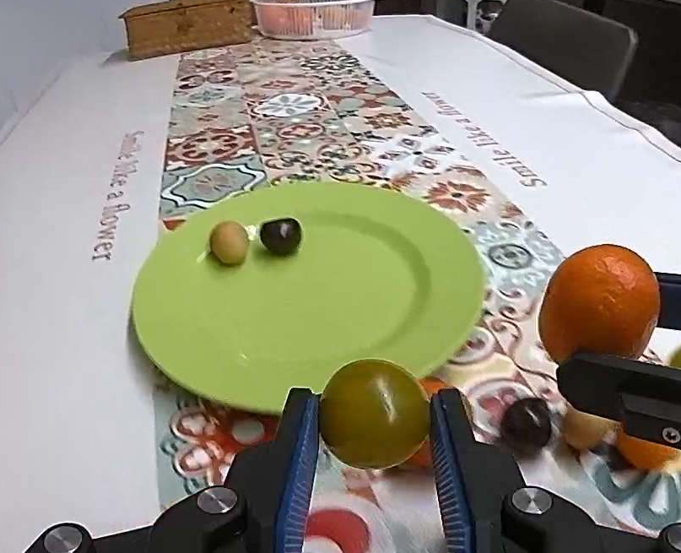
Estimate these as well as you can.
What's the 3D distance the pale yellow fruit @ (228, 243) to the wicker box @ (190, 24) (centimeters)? 75.4 centimeters
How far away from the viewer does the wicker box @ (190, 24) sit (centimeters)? 89.4 centimeters
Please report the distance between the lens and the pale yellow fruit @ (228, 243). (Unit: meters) 0.343 meters
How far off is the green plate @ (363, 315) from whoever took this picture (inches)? 12.2 inches
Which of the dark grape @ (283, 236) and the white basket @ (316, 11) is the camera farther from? The white basket
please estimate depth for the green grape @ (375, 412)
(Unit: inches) 4.6 inches
